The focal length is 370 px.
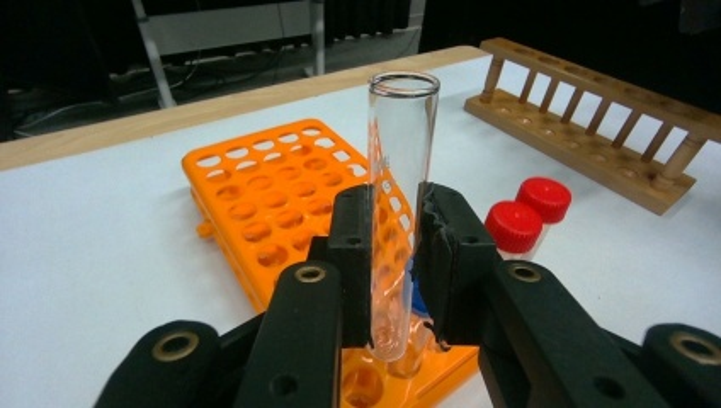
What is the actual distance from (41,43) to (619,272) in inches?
74.11

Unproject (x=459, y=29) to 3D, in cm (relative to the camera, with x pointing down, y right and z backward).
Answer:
(-68.3, 38.7, -143.3)

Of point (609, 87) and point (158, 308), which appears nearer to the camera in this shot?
point (158, 308)

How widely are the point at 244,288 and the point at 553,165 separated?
1.086 feet

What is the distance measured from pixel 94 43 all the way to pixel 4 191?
131.4cm

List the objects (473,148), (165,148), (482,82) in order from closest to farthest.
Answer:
1. (165,148)
2. (473,148)
3. (482,82)

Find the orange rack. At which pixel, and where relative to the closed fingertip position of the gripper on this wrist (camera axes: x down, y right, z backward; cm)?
(257,204), offset (-0.7, -7.8, -13.3)

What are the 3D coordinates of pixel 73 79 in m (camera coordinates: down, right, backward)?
(-0.493, -1.123, -1.435)

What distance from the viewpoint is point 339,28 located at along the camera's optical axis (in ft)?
7.681

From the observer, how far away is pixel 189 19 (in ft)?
4.890

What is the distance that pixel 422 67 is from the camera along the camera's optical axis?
0.625m

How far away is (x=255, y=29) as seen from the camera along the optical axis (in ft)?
5.436

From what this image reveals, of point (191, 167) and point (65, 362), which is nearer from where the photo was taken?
point (65, 362)

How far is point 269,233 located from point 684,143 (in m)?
0.350

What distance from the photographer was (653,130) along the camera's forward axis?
0.458m

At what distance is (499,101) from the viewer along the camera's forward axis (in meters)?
0.464

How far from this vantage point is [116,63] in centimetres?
183.6

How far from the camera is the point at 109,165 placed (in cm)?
34.6

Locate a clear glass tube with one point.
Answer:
(400,194)
